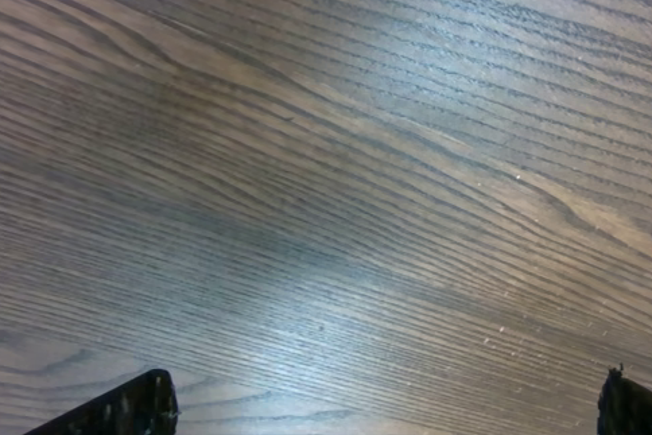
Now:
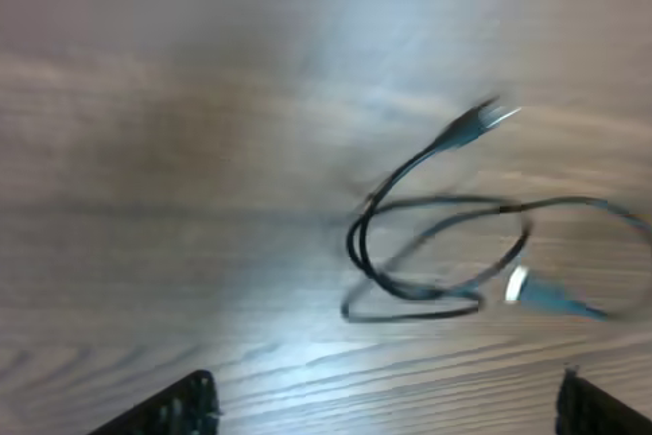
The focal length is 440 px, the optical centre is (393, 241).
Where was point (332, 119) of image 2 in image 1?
[507, 206]
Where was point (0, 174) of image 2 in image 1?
[137, 163]
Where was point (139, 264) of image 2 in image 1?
[244, 296]
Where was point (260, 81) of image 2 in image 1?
[452, 147]
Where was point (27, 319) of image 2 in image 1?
[101, 320]
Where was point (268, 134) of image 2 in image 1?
[437, 202]
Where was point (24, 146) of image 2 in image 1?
[176, 140]
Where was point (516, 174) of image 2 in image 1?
out of view
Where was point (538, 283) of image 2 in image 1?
hidden
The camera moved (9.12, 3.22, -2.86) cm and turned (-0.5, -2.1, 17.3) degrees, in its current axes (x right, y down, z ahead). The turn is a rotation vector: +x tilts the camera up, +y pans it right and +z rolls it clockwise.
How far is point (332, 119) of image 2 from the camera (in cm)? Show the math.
Same point in image 1: (507, 206)
Lens distortion: small
With the camera's turn undone = (507, 206) rotated by (0.5, 2.1, -17.3) degrees = (508, 167)
Disparity in x = 508 - 332 = 176 px
Pixels from centre = 508 - 393 = 115 px
Depth = (focal length · move right - pixels from centre · move ahead) / disparity = (440 · 9.12 - 115 · (-2.86)) / 176 = (4012.8 - (-328.9)) / 176 = 4341.7 / 176 = 24.7 cm
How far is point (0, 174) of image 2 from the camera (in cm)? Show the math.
Same point in image 1: (137, 163)
Lens distortion: small
With the camera's turn undone = (137, 163) rotated by (0.5, 2.1, -17.3) degrees = (146, 236)
Disparity in x = 146 - 0 = 146 px
Pixels from centre = 146 - 393 = -247 px
Depth = (focal length · move right - pixels from centre · move ahead) / disparity = (440 · 9.12 - (-247) · (-2.86)) / 146 = (4012.8 - 706.42) / 146 = 3306.38 / 146 = 22.6 cm
